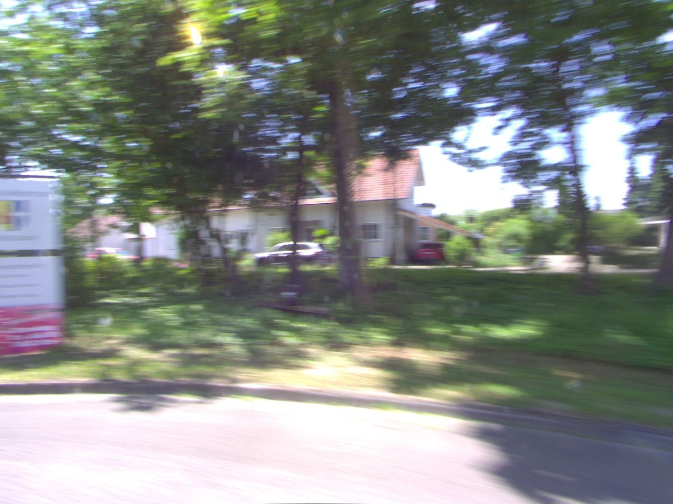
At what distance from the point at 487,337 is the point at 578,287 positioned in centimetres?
569

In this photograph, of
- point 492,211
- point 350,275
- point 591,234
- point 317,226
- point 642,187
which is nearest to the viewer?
point 591,234

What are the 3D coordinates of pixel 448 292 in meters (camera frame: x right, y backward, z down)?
(2.69, -10.16, 0.95)

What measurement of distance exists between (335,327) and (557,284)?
24.9ft

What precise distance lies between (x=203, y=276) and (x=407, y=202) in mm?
19432

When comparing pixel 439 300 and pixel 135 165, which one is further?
pixel 135 165

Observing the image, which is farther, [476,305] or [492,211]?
[492,211]

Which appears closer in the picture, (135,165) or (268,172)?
(268,172)

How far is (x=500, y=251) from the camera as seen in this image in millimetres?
28413

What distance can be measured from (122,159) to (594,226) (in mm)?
10969

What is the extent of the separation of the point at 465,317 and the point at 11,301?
706cm

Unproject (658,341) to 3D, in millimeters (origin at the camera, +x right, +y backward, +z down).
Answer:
(3931, -5286, 1057)

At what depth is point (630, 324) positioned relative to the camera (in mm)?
6225

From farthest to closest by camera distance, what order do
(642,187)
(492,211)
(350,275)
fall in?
1. (642,187)
2. (492,211)
3. (350,275)

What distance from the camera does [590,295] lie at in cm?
855

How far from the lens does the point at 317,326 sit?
6.22 meters

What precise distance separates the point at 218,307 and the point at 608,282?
383 inches

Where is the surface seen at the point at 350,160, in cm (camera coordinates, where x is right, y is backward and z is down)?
(20, -637, -135)

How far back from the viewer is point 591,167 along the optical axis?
29.3ft

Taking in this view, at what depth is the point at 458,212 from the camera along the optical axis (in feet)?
237

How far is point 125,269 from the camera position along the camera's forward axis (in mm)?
18395

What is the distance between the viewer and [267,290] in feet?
36.7

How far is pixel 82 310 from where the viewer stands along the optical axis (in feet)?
27.7
